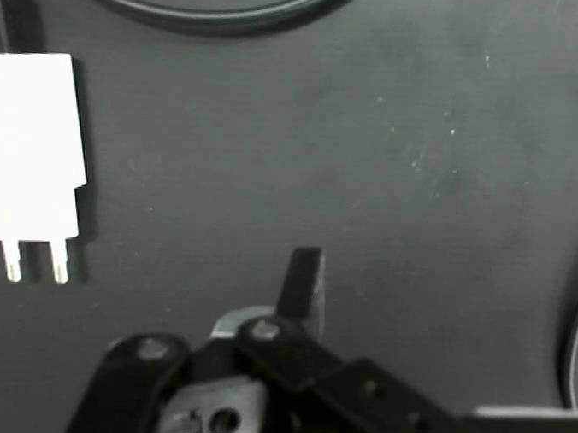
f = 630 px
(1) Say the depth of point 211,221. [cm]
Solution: 25.2
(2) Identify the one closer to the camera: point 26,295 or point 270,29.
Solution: point 270,29
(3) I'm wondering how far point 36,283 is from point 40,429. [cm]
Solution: 6.6
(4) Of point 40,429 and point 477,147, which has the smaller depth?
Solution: point 477,147
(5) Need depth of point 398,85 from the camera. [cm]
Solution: 22.8
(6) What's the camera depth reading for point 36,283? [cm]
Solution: 26.9
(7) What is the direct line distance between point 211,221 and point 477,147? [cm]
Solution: 10.7
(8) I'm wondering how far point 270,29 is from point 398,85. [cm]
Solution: 5.1
